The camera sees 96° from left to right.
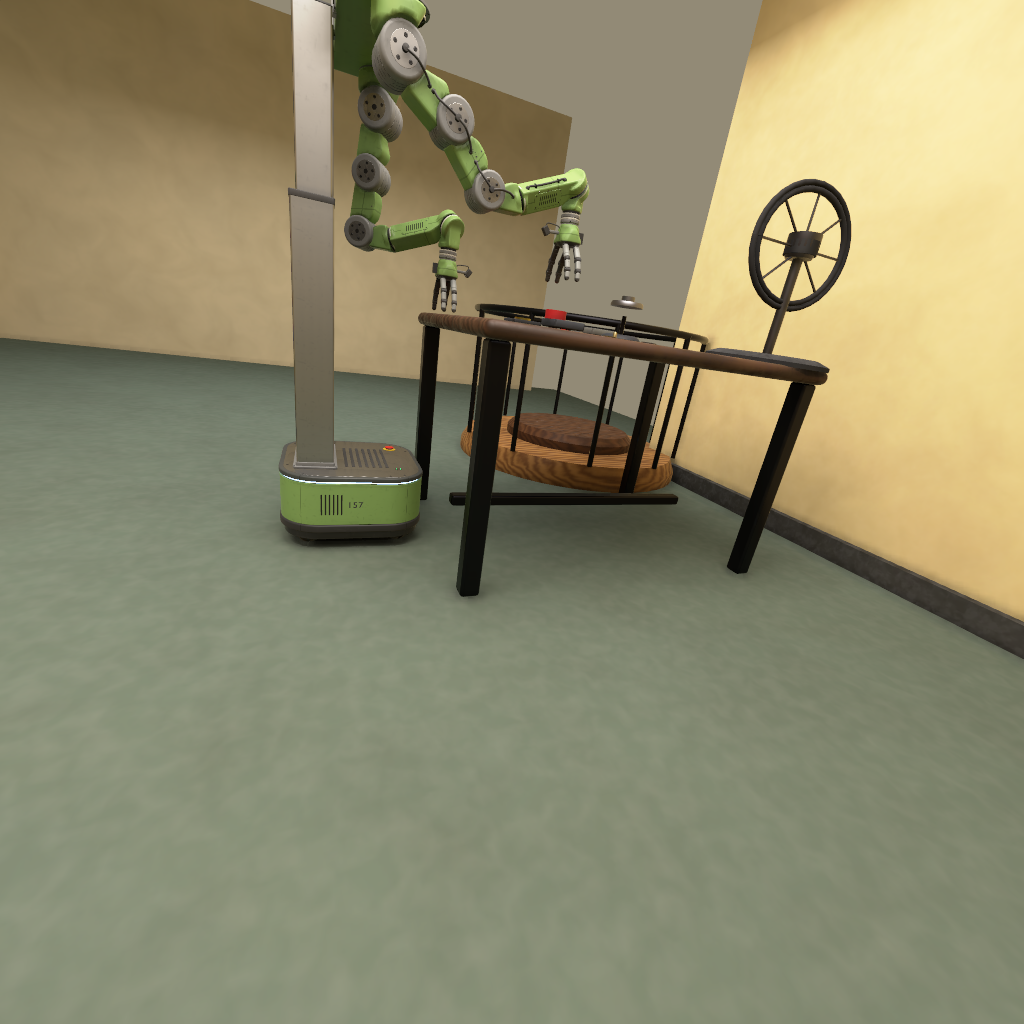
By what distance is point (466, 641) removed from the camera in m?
1.168

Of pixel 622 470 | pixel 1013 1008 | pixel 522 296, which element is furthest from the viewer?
pixel 522 296

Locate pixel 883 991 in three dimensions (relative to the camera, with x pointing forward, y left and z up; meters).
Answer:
(0.612, -0.496, -0.640)

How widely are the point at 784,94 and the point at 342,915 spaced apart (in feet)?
11.297

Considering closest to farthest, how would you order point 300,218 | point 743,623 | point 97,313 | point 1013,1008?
point 1013,1008, point 300,218, point 743,623, point 97,313

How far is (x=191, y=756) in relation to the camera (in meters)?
0.781

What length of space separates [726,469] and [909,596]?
1.059 meters

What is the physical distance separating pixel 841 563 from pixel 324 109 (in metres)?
2.420

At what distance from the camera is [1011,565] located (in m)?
1.529

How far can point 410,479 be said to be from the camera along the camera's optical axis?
1.527 m

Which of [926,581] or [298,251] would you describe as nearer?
[298,251]

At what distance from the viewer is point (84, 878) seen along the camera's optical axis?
0.604m

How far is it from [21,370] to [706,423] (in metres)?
4.724

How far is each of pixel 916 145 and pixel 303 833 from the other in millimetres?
2864

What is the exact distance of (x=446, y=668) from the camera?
106.6 centimetres

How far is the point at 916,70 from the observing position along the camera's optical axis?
5.768 feet

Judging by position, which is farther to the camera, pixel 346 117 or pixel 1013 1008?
pixel 346 117

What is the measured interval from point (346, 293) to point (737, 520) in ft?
16.432

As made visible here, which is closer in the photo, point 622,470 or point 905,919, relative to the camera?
point 905,919

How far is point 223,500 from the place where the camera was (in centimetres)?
174.2

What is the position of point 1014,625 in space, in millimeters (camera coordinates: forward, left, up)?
(1495, -1637, -370)

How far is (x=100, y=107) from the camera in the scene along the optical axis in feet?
13.510

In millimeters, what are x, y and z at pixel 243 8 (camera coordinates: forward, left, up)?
(4193, 2454, 4601)
